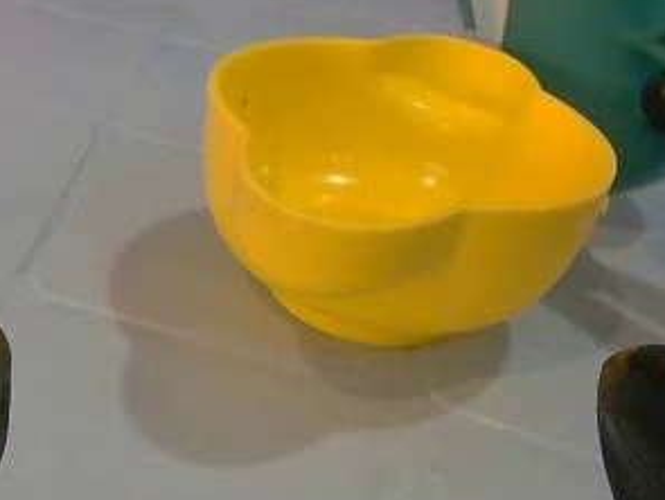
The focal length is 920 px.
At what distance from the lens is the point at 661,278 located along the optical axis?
0.32m

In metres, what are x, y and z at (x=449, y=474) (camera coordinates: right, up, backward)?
(0.027, -0.053, -0.214)

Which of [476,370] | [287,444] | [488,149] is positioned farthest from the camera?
[488,149]

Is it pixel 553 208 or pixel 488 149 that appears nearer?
pixel 553 208

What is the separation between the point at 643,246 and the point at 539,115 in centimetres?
8.3

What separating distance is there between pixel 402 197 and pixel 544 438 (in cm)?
9.7

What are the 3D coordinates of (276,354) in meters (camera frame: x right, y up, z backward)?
(-0.015, -0.028, -0.239)

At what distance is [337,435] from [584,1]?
0.17 metres

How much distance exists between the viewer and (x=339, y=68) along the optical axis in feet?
0.94

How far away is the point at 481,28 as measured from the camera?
12.71 inches

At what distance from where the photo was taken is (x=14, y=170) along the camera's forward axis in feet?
0.96

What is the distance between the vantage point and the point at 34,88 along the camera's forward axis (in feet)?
1.16

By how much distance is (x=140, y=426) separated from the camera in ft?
0.67

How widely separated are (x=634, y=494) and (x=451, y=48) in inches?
8.46

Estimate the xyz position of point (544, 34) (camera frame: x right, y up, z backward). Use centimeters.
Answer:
(6.9, 7.1, -31.4)

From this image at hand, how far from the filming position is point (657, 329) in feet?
0.95

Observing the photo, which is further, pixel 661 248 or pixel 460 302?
pixel 661 248

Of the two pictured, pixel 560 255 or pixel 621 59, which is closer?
pixel 560 255

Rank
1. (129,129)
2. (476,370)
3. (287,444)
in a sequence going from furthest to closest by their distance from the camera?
(129,129) → (476,370) → (287,444)

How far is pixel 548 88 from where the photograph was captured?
320 millimetres

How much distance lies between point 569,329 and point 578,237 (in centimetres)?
5.8

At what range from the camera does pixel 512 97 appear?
0.940 ft
